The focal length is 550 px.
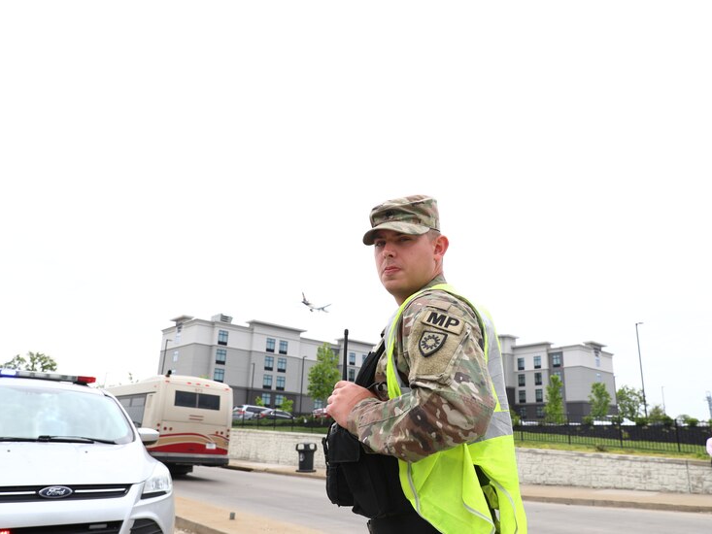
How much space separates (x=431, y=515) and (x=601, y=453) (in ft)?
57.8

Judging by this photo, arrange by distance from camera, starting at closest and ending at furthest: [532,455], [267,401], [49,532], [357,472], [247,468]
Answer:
[357,472] → [49,532] → [532,455] → [247,468] → [267,401]

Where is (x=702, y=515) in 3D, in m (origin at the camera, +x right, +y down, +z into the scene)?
(7.28, 5.21, 11.40)

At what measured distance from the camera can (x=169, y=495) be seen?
15.1ft

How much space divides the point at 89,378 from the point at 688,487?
1598 cm

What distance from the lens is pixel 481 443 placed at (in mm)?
1775

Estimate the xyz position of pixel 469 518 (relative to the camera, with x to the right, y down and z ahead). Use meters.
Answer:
(0.35, 0.77, 1.68)

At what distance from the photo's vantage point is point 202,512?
867 cm

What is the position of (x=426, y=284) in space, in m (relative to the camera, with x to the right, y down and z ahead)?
(0.27, 0.07, 2.11)

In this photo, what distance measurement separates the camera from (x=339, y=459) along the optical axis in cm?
188

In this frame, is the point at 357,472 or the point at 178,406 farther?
the point at 178,406

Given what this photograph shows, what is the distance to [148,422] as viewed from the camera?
17.1 m

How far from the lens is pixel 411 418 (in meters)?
1.62

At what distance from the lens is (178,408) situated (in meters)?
17.2

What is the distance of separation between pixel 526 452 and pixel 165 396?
38.6ft

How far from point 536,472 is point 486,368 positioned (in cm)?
1814

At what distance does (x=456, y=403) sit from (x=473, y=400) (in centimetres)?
6

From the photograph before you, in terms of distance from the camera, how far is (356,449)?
1.85 metres

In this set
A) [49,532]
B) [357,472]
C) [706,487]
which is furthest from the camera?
[706,487]

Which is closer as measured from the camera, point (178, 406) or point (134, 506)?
point (134, 506)

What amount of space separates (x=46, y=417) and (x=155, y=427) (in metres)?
12.6

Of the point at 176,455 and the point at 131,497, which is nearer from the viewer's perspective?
the point at 131,497

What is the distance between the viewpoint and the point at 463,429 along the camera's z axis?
5.18 feet
